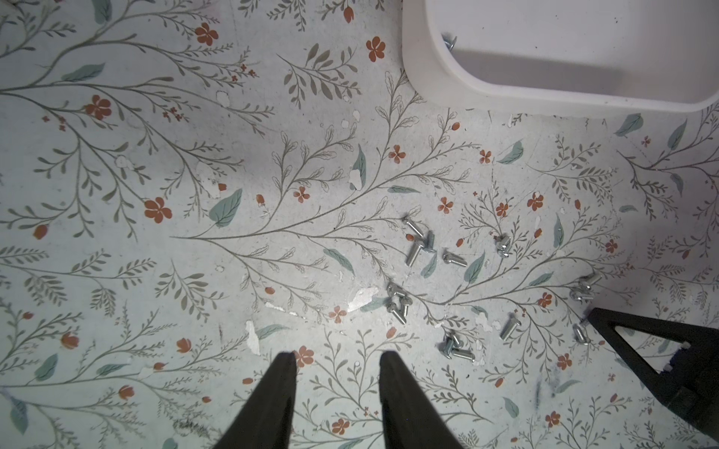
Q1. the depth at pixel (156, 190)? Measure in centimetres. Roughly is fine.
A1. 19 centimetres

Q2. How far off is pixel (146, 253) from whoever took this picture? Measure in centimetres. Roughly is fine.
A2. 19 centimetres

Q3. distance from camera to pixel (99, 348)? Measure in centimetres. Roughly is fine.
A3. 19 centimetres

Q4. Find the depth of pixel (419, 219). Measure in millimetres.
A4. 221 millimetres

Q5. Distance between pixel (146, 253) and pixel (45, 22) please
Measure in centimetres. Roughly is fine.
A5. 16 centimetres

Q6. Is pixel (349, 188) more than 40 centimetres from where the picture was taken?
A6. no

